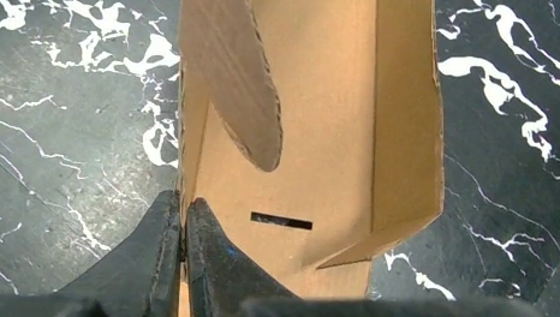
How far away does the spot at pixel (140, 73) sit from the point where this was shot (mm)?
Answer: approx. 276 millimeters
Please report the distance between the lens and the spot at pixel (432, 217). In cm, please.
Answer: approx. 22.4 centimeters
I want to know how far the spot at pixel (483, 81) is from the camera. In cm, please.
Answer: approx. 32.5 centimeters
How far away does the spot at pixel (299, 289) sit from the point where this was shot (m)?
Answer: approx. 0.253 meters
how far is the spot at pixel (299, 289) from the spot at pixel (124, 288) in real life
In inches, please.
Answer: approx. 7.2 inches
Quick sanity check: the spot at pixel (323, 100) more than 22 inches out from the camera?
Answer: no
